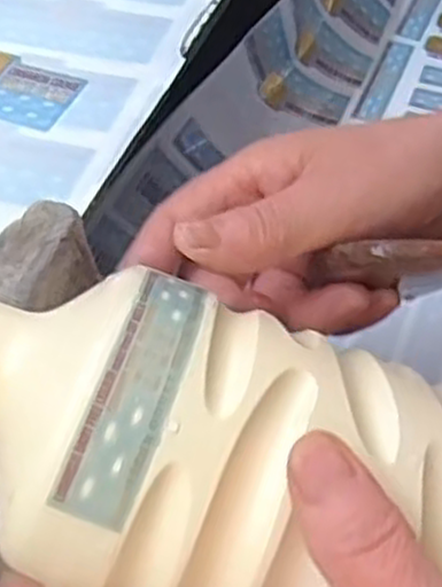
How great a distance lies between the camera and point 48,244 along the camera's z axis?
266mm

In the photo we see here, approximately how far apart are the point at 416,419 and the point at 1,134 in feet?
0.642

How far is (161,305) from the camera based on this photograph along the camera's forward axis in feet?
0.785

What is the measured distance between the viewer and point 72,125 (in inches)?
13.05

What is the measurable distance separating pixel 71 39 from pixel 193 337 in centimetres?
18.9

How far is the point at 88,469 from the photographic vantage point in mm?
215

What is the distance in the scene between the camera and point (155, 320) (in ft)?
0.766

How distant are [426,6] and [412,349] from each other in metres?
0.288

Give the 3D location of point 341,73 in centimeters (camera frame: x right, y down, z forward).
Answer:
(7.9, -14.3, 52.6)

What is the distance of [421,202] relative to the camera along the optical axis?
0.884ft

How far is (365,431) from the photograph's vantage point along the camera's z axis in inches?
9.25

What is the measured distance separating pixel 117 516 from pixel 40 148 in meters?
0.162

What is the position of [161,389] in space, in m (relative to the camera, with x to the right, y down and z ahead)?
(-0.015, 0.023, 0.222)

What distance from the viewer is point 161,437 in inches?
8.55

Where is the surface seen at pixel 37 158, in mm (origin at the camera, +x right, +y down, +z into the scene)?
(-71, -53, 324)

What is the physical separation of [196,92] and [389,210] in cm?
21.2

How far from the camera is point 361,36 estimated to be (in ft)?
1.752
